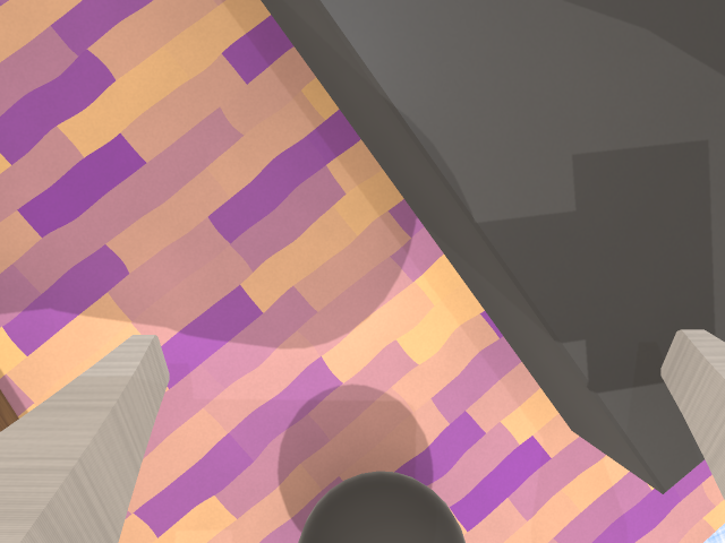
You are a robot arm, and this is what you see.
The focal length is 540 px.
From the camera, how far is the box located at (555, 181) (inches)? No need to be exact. Depth: 4 inches.
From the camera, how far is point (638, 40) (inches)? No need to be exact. Depth: 4 inches.
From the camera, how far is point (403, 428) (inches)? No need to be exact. Depth: 6 inches.
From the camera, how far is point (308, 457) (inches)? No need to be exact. Depth: 6 inches.
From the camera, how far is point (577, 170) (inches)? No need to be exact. Depth: 4 inches.
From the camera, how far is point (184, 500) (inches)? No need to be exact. Depth: 6 inches.
